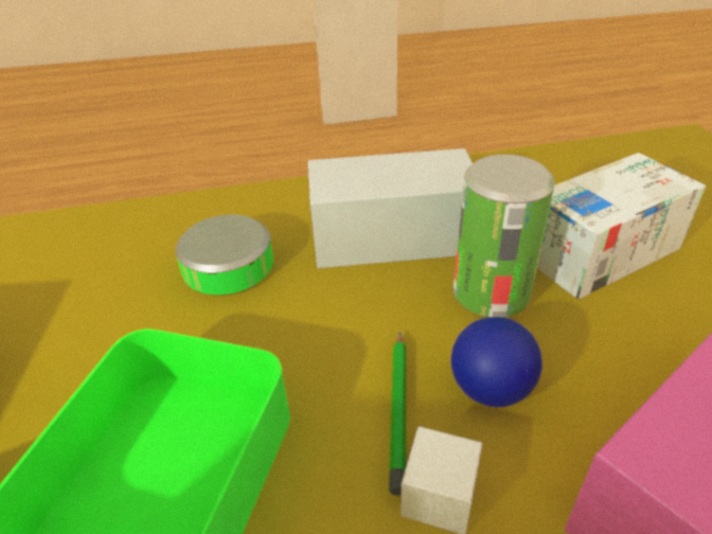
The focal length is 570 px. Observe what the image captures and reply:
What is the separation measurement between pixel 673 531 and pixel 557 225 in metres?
0.267

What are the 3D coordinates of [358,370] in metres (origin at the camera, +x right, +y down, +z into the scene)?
(0.002, 0.080, 0.436)

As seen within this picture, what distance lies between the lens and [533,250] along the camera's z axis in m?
0.430

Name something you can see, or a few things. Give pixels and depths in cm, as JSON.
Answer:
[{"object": "ball", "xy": [496, 361], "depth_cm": 36.6}, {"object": "can", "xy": [225, 254], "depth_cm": 49.7}, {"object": "block", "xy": [440, 480], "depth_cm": 32.1}, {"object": "box", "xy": [616, 223], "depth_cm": 45.1}]

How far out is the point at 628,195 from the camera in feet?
1.577

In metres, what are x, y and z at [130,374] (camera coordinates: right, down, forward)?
(-0.165, 0.079, 0.416)

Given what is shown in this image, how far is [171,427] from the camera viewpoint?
39.9 centimetres

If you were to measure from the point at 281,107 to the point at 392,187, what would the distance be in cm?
244.0

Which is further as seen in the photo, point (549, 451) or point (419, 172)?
point (419, 172)

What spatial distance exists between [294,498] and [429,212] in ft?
0.869

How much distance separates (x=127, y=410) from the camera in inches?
16.22

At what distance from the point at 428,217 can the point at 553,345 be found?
153 millimetres

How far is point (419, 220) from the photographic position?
1.666ft

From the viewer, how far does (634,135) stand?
2.339 ft

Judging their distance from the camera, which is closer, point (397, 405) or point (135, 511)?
point (135, 511)

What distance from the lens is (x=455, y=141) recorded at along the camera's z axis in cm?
246.0

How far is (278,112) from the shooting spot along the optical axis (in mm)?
2752

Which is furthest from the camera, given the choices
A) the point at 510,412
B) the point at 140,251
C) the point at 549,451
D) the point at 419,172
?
the point at 140,251
